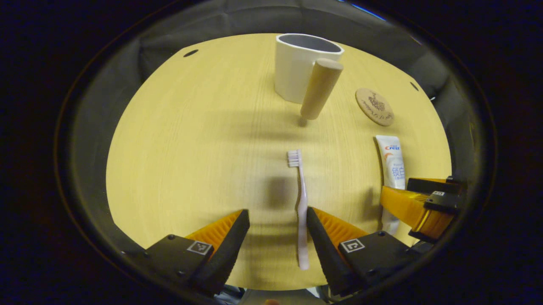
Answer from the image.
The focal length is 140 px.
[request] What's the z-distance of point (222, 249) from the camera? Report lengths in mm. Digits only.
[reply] 65
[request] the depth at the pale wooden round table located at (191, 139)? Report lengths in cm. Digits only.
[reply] 15.4
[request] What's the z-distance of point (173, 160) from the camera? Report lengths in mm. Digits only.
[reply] 145
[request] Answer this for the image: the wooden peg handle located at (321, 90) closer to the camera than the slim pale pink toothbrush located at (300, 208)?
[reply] yes
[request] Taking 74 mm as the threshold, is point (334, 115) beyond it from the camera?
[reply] yes
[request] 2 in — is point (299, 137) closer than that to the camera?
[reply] no
